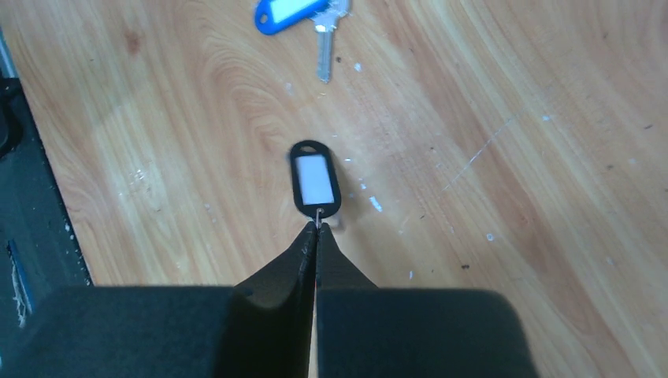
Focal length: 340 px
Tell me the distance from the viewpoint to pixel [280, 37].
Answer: Around 18.8 centimeters
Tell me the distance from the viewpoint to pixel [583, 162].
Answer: Around 13.9 centimeters
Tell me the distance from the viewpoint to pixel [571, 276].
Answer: Around 14.1 centimeters
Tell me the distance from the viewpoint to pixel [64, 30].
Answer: Around 25.2 centimeters
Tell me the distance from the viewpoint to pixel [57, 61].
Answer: Around 25.5 centimeters
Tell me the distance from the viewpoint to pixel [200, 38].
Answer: Around 20.8 centimeters
